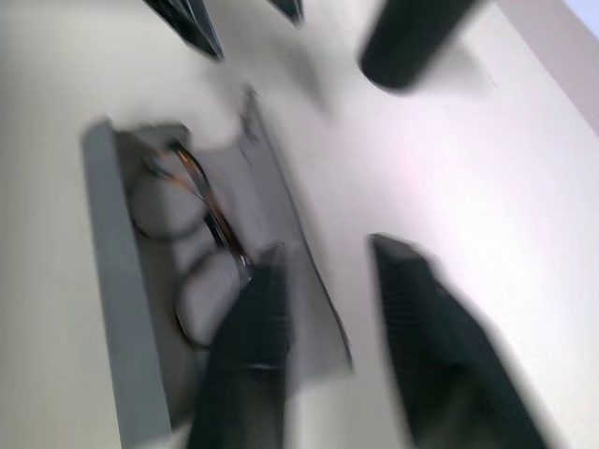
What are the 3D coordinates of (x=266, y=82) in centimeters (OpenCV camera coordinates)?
(-2.1, -10.4, 26.8)

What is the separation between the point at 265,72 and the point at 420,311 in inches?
9.68

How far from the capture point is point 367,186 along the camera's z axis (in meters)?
0.253

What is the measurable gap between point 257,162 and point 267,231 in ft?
0.157

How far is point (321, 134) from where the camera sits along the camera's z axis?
0.262m

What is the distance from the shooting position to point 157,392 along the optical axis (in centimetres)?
14.0

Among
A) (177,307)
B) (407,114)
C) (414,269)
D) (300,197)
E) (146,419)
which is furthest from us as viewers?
(407,114)

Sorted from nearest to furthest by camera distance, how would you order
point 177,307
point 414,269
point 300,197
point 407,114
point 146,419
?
point 414,269 < point 146,419 < point 177,307 < point 300,197 < point 407,114

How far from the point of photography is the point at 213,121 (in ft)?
0.776

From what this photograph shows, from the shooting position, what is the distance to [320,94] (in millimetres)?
283

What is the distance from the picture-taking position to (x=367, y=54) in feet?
0.997

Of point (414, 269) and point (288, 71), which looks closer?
point (414, 269)

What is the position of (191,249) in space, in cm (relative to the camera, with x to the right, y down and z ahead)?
(-5.5, 1.3, 19.5)

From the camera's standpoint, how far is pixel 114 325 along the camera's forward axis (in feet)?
0.506

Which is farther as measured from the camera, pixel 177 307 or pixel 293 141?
pixel 293 141

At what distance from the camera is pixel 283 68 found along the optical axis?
28.2cm

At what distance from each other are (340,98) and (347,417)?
0.730 ft

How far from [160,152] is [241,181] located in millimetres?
49

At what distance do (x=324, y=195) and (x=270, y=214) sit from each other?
0.129 feet

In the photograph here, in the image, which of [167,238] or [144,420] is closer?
[144,420]

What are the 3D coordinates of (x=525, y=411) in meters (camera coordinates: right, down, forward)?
(0.036, 0.029, 0.057)

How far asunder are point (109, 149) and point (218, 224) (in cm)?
6.6

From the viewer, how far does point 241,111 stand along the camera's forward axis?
0.809 feet
